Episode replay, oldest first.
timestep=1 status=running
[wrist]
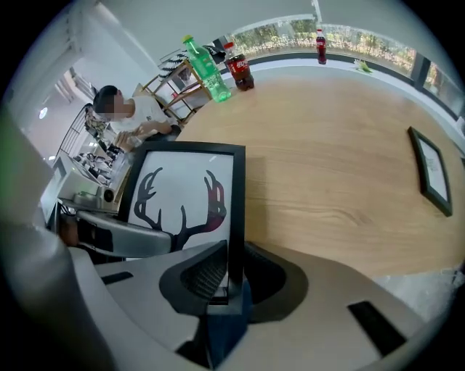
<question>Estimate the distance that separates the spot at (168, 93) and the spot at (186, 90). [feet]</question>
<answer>roughly 1.8 ft</answer>
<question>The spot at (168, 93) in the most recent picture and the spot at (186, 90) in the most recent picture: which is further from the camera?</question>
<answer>the spot at (168, 93) in the most recent picture</answer>
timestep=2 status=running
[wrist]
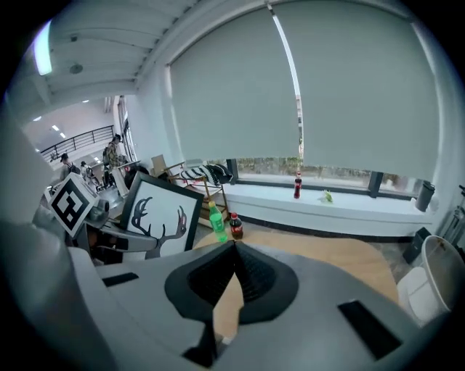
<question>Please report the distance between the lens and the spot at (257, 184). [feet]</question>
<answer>roughly 5.1 ft</answer>
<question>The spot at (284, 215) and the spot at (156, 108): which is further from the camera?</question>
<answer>the spot at (156, 108)</answer>
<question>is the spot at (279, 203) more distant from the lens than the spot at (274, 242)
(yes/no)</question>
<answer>yes</answer>
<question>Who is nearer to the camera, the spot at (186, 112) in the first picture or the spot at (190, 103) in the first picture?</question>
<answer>the spot at (190, 103) in the first picture</answer>
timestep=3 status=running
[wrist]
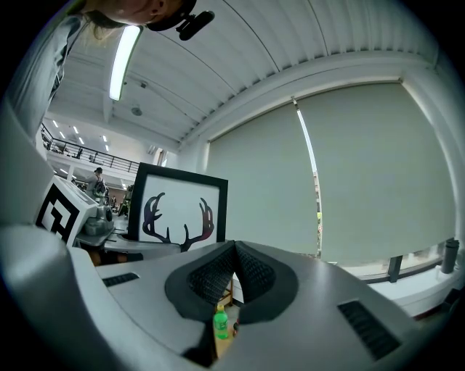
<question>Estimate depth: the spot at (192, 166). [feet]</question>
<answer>roughly 7.7 ft</answer>
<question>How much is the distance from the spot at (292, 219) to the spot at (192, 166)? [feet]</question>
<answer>roughly 7.1 ft</answer>
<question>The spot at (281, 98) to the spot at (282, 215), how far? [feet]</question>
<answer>roughly 5.4 ft</answer>
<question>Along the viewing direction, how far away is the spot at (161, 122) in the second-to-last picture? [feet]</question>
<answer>roughly 5.3 ft</answer>
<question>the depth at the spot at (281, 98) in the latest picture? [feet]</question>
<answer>roughly 4.2 ft</answer>
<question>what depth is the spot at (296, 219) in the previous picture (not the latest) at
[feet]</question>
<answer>roughly 3.6 ft</answer>
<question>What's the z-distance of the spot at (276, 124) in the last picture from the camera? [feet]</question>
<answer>roughly 4.6 ft</answer>
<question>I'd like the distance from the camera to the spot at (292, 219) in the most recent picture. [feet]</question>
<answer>roughly 3.6 ft</answer>
